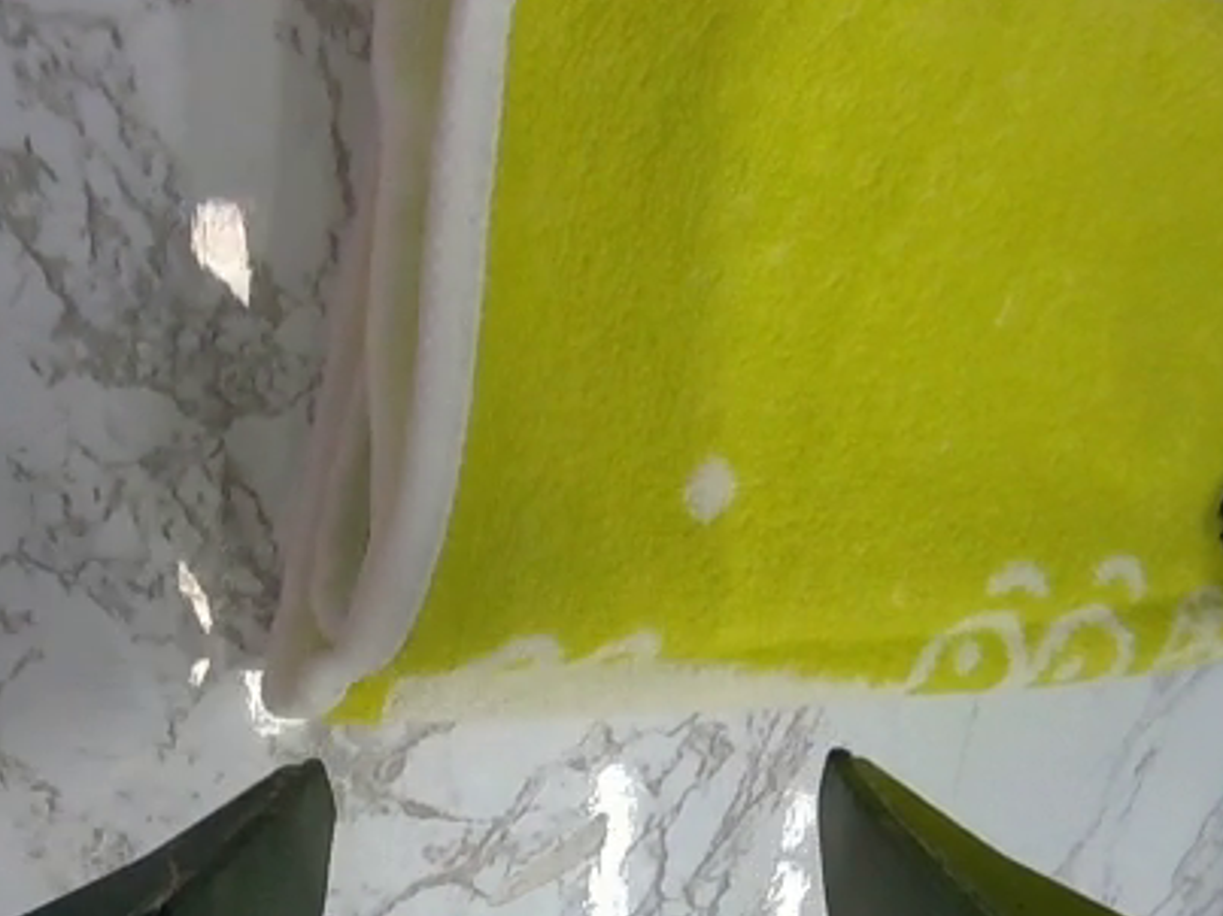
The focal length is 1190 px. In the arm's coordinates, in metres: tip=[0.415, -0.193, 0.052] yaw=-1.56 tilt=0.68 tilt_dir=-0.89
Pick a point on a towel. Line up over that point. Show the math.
Towel: at (845, 283)
Going straight down, the gripper lands at: (470, 696)
Offset right in the image: about 0.062 m
Offset up in the image: about 0.051 m
Image right, in the arm's axes = (cos(yaw), sin(yaw)) = (cos(-1.56), sin(-1.56)) = (0.011, -1.000)
Image up, in the arm's axes = (-sin(yaw), cos(yaw)) = (1.000, 0.011)
Move = offset right * image right + offset up * image up = 0.062 * (0.011, -1.000) + 0.051 * (1.000, 0.011) = (0.052, -0.061) m
Goal = tip + move = (0.415, -0.193) + (0.052, -0.061) = (0.467, -0.254) m
Length of the move = sqrt(0.052^2 + (-0.061)^2) = 0.080 m
Lined up before moving (within 0.02 m)? 0.080 >= 0.02, so no
